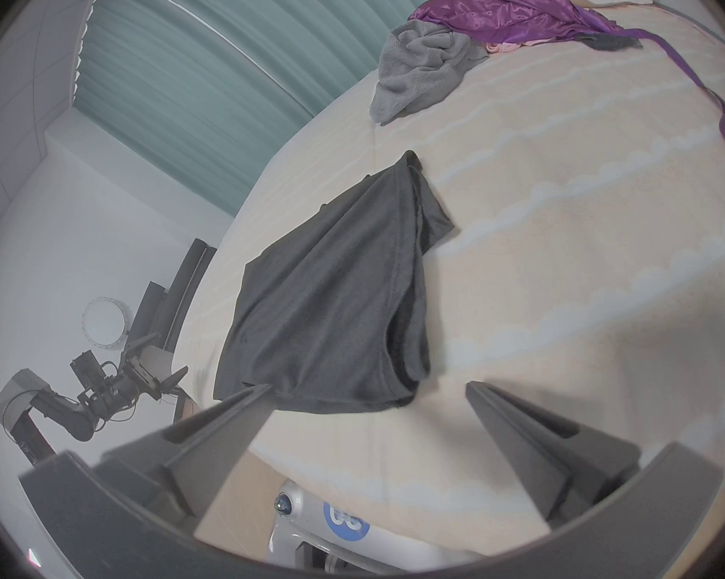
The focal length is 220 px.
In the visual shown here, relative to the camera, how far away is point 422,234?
151 millimetres

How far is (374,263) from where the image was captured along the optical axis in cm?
16.7

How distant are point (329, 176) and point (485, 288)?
1.090 ft

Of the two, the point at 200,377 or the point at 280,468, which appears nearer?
the point at 280,468

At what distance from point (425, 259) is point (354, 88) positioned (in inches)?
44.61

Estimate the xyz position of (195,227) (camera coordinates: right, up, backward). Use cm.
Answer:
(-180.3, 64.9, -196.7)

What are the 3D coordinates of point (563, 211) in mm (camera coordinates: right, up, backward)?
(121, 46, -98)

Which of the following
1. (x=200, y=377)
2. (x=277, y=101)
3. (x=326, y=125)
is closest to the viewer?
(x=200, y=377)

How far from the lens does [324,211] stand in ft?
0.813

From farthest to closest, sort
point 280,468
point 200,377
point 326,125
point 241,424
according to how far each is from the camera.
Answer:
1. point 326,125
2. point 200,377
3. point 280,468
4. point 241,424

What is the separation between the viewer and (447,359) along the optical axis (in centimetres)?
11.5

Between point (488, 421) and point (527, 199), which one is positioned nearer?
point (488, 421)

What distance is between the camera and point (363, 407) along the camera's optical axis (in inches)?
5.07

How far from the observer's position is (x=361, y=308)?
157mm

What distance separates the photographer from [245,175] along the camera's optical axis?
183.9 cm

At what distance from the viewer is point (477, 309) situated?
11.5 centimetres

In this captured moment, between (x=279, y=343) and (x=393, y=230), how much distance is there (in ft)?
0.454

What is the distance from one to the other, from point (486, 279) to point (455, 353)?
4.7 centimetres

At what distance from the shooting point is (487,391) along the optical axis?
0.259 feet

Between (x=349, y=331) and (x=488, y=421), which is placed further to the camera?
(x=349, y=331)

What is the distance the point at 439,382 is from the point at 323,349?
8.8 cm

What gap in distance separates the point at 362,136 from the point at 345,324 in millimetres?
360

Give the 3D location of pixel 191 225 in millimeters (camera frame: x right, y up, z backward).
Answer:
(-1841, 671, -1928)
